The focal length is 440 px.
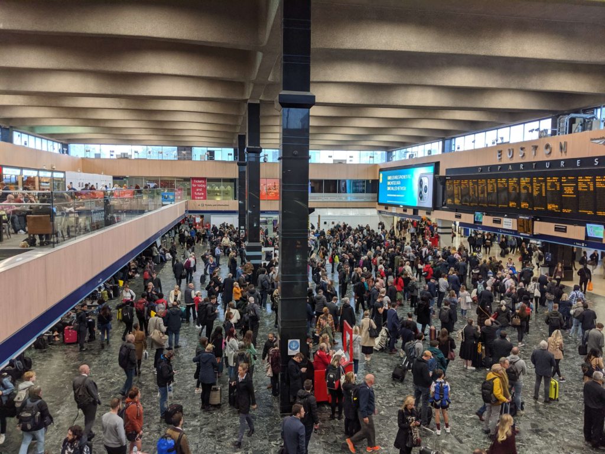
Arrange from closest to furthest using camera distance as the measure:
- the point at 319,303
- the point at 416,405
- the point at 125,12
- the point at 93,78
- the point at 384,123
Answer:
the point at 416,405
the point at 125,12
the point at 319,303
the point at 93,78
the point at 384,123

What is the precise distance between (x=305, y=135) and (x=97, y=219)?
18.9 feet

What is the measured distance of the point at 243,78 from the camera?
14.0m

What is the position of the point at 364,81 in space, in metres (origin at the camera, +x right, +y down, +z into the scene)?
(2.05, -4.79, 14.53)

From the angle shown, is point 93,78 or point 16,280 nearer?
point 16,280

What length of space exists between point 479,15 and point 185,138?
87.5ft

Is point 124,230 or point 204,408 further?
point 124,230

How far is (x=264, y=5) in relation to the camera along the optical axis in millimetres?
10320

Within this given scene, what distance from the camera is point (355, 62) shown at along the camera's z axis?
1438 cm

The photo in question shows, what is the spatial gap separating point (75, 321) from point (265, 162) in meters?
30.7

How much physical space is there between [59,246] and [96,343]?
4.78 meters

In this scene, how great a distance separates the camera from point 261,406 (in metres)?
8.69

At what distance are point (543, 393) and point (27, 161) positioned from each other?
94.3 feet

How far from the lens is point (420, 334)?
9.28 m

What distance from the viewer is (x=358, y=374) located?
10039 mm

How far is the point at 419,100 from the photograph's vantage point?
60.1 ft

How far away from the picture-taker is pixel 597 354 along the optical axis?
8062 mm

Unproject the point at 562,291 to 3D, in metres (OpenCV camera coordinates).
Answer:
(7.96, 1.97, 13.54)

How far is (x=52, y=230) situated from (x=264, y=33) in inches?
254

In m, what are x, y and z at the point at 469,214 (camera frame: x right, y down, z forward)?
(8.92, -0.68, 23.52)

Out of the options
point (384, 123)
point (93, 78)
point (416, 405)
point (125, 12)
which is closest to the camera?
point (416, 405)

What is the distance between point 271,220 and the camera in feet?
132

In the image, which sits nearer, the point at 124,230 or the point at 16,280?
the point at 16,280
